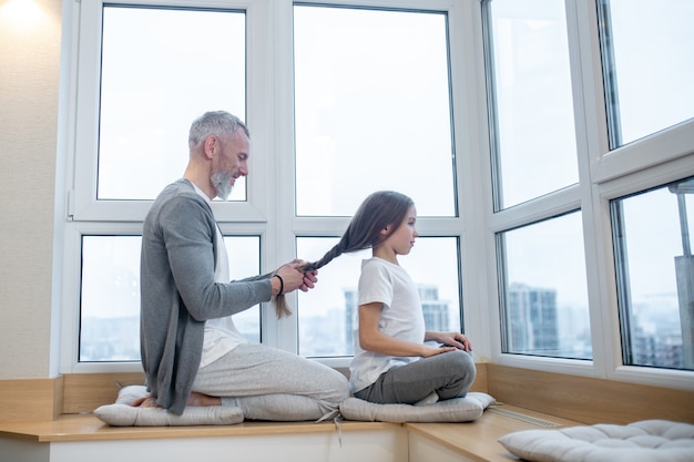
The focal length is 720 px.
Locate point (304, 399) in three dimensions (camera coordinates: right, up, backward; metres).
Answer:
(-0.14, -0.55, -2.34)

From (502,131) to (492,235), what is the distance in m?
0.43

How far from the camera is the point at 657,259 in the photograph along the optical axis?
6.38 ft

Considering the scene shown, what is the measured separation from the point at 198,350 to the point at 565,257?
1259 millimetres

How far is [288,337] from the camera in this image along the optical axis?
9.36 feet

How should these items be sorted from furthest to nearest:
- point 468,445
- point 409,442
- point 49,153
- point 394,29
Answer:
point 394,29 > point 49,153 > point 409,442 > point 468,445

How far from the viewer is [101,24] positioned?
296 centimetres

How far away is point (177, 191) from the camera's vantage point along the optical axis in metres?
2.36

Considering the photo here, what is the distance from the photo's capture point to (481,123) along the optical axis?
3.09 metres

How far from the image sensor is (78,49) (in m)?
2.91

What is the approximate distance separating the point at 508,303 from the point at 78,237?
1729 mm

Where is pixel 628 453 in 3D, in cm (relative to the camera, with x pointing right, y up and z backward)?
(56, -44, -141)

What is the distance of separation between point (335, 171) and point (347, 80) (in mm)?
414

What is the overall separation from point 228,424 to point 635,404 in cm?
122

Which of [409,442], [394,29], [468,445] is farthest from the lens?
[394,29]

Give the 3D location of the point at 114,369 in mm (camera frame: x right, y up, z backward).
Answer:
(-893, -533, -2752)

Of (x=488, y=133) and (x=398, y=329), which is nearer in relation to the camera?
(x=398, y=329)

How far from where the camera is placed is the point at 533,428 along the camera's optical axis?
84.5 inches

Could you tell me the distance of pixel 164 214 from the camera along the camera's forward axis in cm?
230

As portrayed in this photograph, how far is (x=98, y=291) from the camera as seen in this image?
283 centimetres

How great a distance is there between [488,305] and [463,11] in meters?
1.31

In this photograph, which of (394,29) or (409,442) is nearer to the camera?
(409,442)
